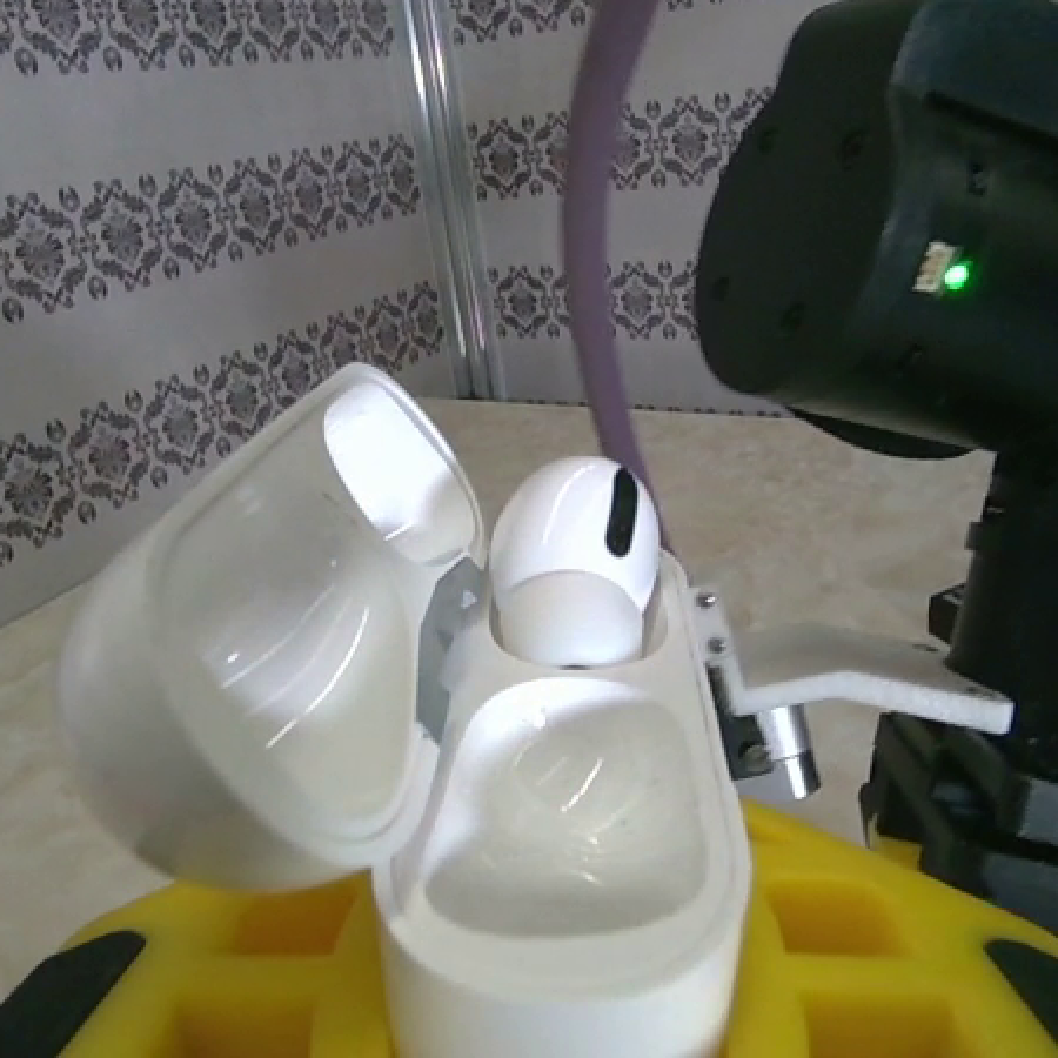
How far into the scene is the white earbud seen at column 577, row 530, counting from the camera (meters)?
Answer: roughly 0.08 m
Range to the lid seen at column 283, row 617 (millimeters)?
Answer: roughly 63 mm
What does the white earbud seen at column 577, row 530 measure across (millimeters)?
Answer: roughly 15 mm
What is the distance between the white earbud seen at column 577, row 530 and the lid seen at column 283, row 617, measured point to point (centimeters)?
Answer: roughly 3 cm
